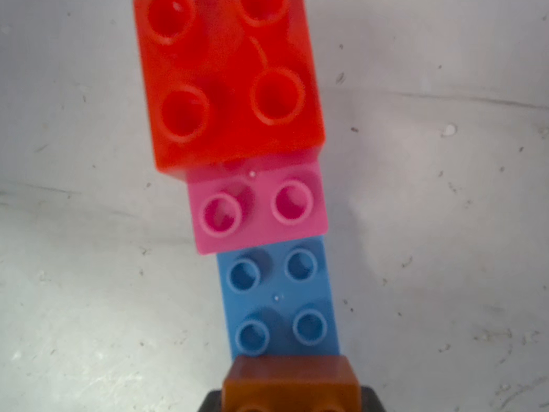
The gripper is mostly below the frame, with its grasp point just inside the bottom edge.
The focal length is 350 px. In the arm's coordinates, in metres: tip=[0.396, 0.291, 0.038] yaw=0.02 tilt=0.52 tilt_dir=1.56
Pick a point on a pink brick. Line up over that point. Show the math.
Pink brick: at (256, 201)
Where the gripper would land: (289, 410)
Offset right in the picture ≈ -0.009 m
Offset up in the picture ≈ 0.051 m
Picture right, in the arm's axes = (cos(yaw), sin(yaw)) = (cos(0.02), sin(0.02)) = (1.000, 0.020)
Picture up, in the arm's axes = (-sin(yaw), cos(yaw)) = (-0.020, 1.000)
Move = offset right × picture right + offset up × picture up = -0.009 × (1.000, 0.020) + 0.051 × (-0.020, 1.000) = (-0.010, 0.051) m
Target = tip + move = (0.396, 0.291) + (-0.010, 0.051) = (0.386, 0.342) m
Distance to move = √((-0.010)² + 0.051²) = 0.052 m
Lined up before moving (within 0.02 m)? 0.052 ≥ 0.02, so no
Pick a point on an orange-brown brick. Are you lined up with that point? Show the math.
Orange-brown brick: at (291, 398)
Where the gripper would land: (289, 410)
Offset right in the picture ≈ -0.001 m
Offset up in the picture ≈ 0.011 m
Picture right, in the arm's axes = (cos(yaw), sin(yaw)) = (cos(0.02), sin(0.02)) = (1.000, 0.020)
Picture up, in the arm's axes = (-sin(yaw), cos(yaw)) = (-0.020, 1.000)
Move = offset right × picture right + offset up × picture up = -0.001 × (1.000, 0.020) + 0.011 × (-0.020, 1.000) = (-0.001, 0.011) m
Target = tip + move = (0.396, 0.291) + (-0.001, 0.011) = (0.395, 0.302) m
Distance to move = √((-0.001)² + 0.011²) = 0.011 m
Lined up (within 0.02 m)? 0.011 < 0.02, so yes
